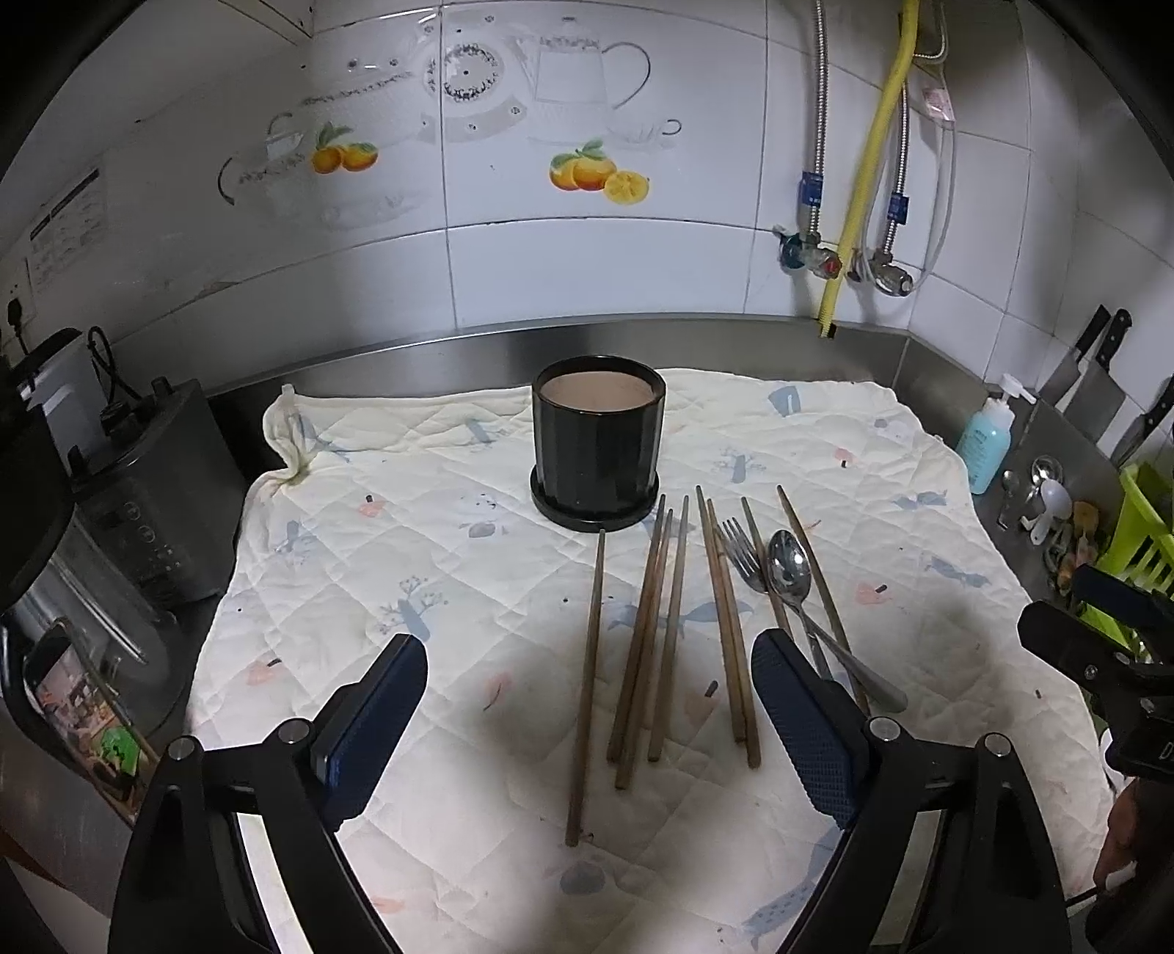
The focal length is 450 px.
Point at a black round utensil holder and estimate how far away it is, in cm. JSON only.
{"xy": [596, 425], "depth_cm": 30.8}
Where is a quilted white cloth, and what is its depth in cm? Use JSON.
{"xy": [401, 518], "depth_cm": 37.6}
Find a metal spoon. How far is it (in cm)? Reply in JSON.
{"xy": [789, 571], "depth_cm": 30.7}
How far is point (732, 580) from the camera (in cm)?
33.4
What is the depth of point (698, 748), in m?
0.237
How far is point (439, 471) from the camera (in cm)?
42.5
